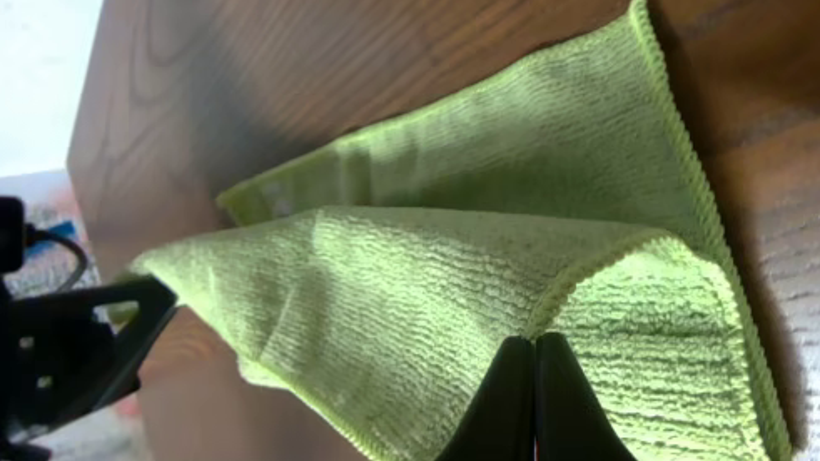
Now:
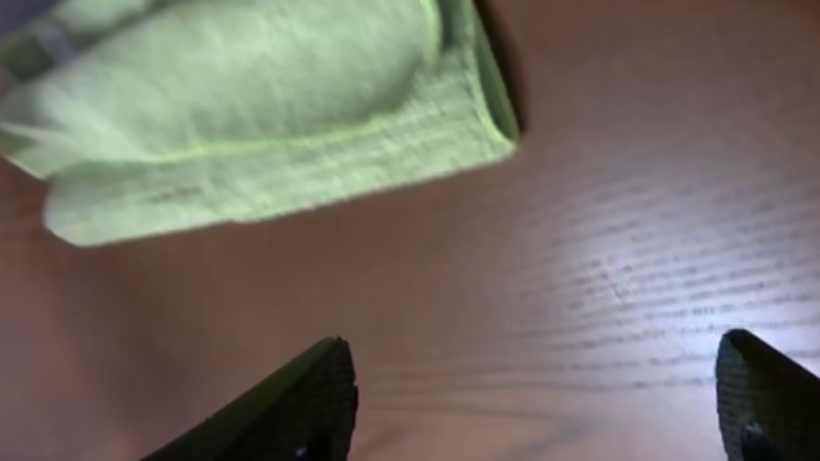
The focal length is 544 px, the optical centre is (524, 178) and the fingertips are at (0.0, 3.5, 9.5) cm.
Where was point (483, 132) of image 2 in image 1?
[748, 460]
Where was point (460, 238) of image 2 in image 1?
out of view
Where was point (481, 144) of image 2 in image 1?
out of view
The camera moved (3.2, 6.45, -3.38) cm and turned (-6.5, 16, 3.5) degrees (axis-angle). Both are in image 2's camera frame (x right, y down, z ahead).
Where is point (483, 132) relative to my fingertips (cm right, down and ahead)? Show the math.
Same point in image 1: (748, 460)
Lens distortion: small
With the camera's turn undone = (748, 460) rotated by (6.5, -16, -3.5) degrees = (591, 361)
Disparity in y = 361 - 132 = 229 px
Pixels from centre = 361 - 178 = 183 px
Depth = (focal length · move down - pixels from centre · move ahead) / disparity = (544 · 6.45 - 183 · (-3.38)) / 229 = (3508.8 - (-618.54)) / 229 = 4127.34 / 229 = 18.0 cm
Right of the camera = (x - centre x) · depth / focal length = (483 - 524) · 18.0 / 544 = -1.4 cm
Down from the camera = (y - centre y) · depth / focal length = (132 - 178) · 18.0 / 544 = -1.5 cm
From the fingertips = (right, down, depth) - fingertips = (-1.4, -1.5, 18.0) - (0.0, 3.5, 9.5) = (-1.4, -5.0, 8.5) cm
Between the fingers? no
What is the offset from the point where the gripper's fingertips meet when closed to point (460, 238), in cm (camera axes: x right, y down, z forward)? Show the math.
Same point in image 1: out of view, so can't triangulate
Depth by eye ≈ 21.6 cm
Right of the camera = (x - centre x) · depth / focal length = (460 - 524) · 21.6 / 544 = -2.5 cm
Down from the camera = (y - centre y) · depth / focal length = (238 - 178) · 21.6 / 544 = 2.4 cm
From the fingertips = (right, down, depth) - fingertips = (-2.5, 2.4, 21.6) - (0.0, 3.5, 9.5) = (-2.5, -1.1, 12.1) cm
Between the fingers? no
